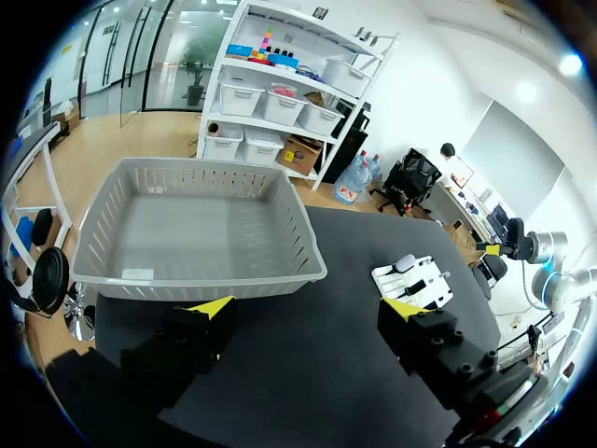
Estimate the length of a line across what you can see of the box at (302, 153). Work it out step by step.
True size: about 30.3 cm
Endpoints: (284, 145), (316, 160)
Apparent size = sqrt((316 - 284)^2 + (160 - 145)^2) = 35 px
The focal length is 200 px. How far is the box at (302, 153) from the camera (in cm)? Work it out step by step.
Depth = focal length * true size / apparent size = 200 * 30.3 / 35 = 173.1 cm
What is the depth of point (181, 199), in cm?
32.0
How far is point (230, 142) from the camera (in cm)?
132.2
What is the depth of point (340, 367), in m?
0.232
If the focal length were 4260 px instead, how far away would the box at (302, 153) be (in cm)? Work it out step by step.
Depth = focal length * true size / apparent size = 4260 * 30.3 / 35 = 3687.9 cm
